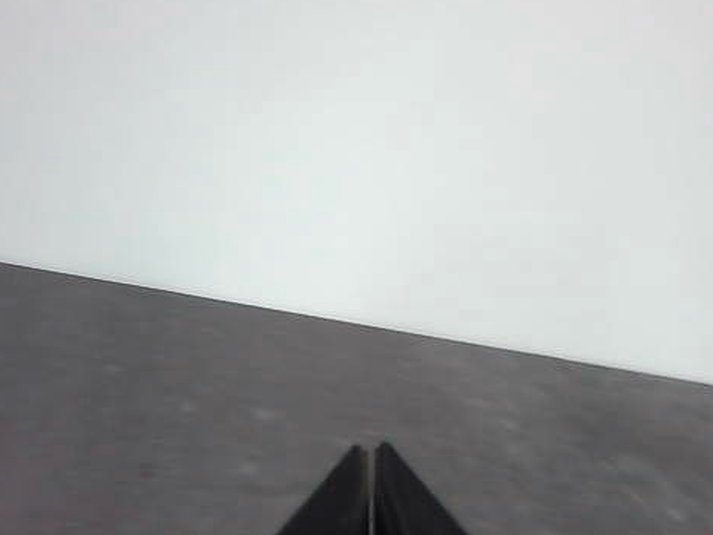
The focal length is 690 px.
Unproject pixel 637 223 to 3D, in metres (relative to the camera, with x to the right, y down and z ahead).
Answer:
(0.335, -0.053, 0.829)

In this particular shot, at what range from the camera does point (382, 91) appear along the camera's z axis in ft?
2.281

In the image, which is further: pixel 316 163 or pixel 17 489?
pixel 316 163

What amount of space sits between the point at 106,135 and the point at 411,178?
0.304 m

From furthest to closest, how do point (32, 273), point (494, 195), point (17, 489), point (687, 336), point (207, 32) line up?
point (687, 336) > point (494, 195) > point (32, 273) > point (207, 32) > point (17, 489)

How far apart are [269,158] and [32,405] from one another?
315 millimetres

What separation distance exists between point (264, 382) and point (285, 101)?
0.887ft

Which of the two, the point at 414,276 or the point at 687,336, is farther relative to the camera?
the point at 687,336

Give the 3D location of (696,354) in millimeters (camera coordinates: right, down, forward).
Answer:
(471, 121, 953)

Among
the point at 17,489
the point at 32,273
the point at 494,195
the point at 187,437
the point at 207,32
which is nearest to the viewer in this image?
the point at 17,489

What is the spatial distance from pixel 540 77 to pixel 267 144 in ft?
0.945

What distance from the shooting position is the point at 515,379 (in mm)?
820

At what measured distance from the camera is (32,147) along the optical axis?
657 millimetres

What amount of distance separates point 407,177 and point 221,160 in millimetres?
192

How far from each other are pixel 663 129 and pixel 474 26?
258 mm

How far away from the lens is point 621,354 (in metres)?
0.924

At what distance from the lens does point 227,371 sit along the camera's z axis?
0.652m

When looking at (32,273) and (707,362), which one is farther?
(707,362)

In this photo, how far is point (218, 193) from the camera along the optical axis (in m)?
0.709

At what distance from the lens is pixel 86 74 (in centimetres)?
63.8

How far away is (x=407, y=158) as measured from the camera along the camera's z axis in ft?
2.403

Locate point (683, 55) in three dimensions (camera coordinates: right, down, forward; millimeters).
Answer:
(345, -224, 743)

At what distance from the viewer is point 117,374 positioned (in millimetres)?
600
